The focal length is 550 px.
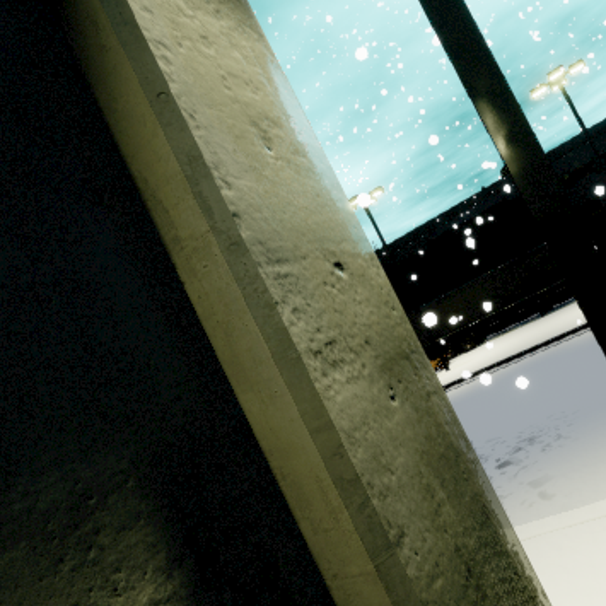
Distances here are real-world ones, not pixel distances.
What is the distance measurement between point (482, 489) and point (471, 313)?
33.8m

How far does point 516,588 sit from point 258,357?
133cm

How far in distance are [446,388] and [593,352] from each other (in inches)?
308

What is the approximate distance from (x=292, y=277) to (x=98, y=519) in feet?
2.70

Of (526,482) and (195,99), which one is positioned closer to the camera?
(195,99)

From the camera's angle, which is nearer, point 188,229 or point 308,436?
point 308,436

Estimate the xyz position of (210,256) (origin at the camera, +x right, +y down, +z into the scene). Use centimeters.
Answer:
(-24, -12, 153)

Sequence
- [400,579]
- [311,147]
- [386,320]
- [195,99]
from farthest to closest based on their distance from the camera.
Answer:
[311,147]
[386,320]
[195,99]
[400,579]

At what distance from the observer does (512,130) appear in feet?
7.98

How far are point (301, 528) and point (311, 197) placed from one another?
1142 mm

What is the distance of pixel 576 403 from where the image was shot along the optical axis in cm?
1134

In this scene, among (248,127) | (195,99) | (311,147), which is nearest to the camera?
(195,99)

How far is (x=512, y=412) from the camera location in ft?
44.1

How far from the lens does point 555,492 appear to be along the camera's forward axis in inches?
301

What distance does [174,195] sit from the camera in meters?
1.56

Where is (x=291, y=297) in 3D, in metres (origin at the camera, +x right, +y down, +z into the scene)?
(-0.03, -0.01, 1.59)

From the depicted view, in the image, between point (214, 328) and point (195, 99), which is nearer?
point (214, 328)

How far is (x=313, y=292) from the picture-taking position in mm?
1709

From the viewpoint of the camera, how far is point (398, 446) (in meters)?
1.69

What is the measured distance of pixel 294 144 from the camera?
7.01 ft

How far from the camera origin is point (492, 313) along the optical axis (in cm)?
3040

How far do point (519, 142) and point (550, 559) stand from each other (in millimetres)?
4933

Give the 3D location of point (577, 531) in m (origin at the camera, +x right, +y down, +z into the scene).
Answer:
(3.08, 2.56, 5.74)
